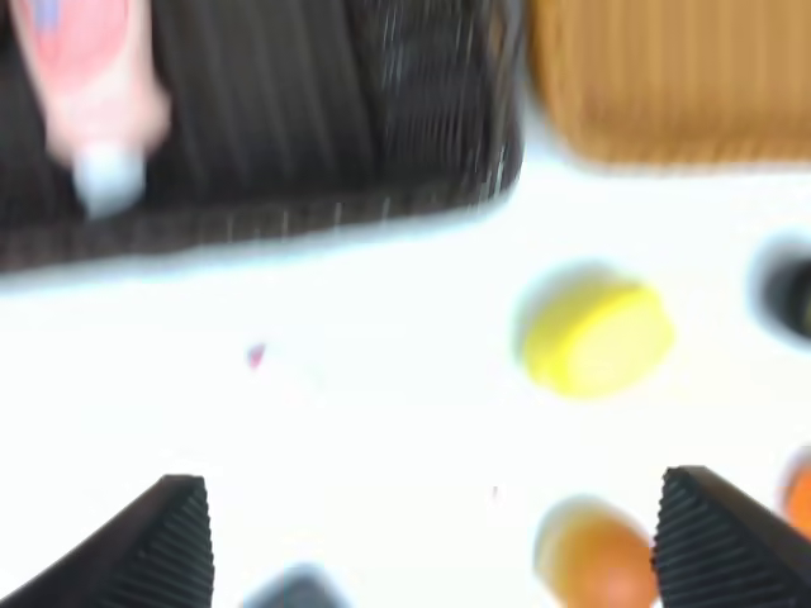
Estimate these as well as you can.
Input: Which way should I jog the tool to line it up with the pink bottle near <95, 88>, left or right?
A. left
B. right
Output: A
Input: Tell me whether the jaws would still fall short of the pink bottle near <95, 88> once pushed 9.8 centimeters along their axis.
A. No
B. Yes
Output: B
